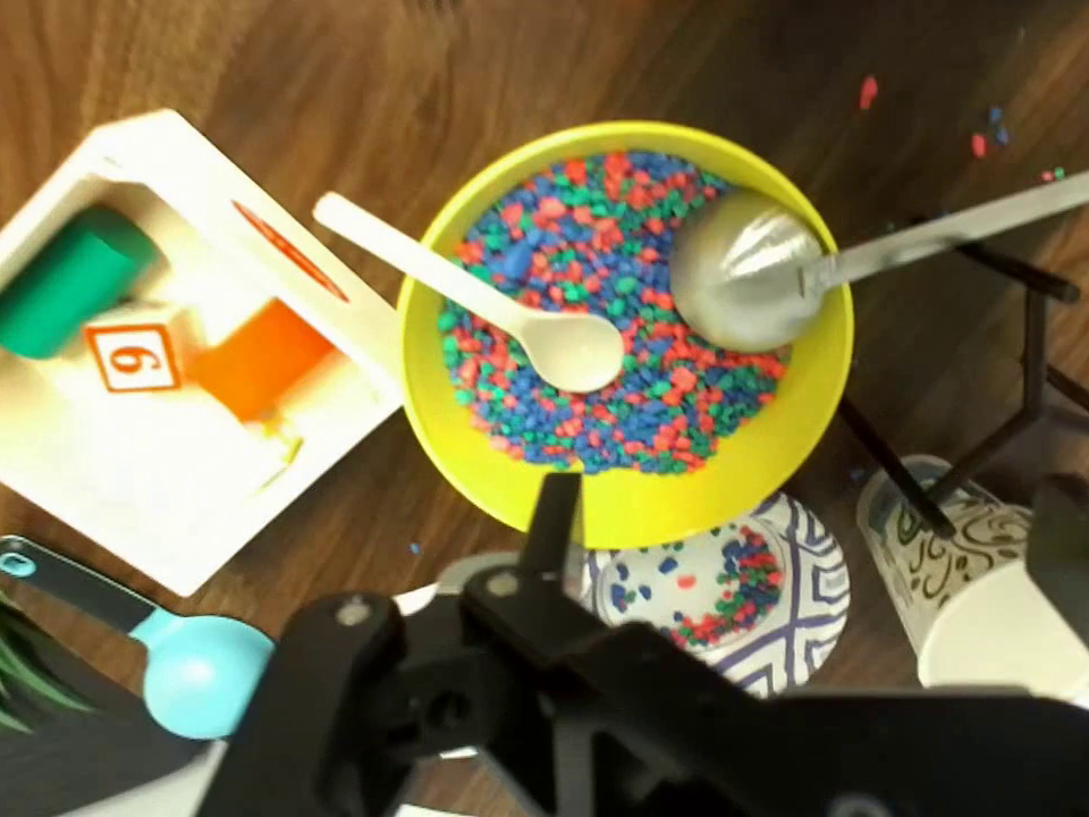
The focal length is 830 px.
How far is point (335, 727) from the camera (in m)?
0.087
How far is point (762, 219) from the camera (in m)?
0.307
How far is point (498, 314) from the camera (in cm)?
31.1
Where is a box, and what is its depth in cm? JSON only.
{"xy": [140, 463], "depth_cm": 36.4}
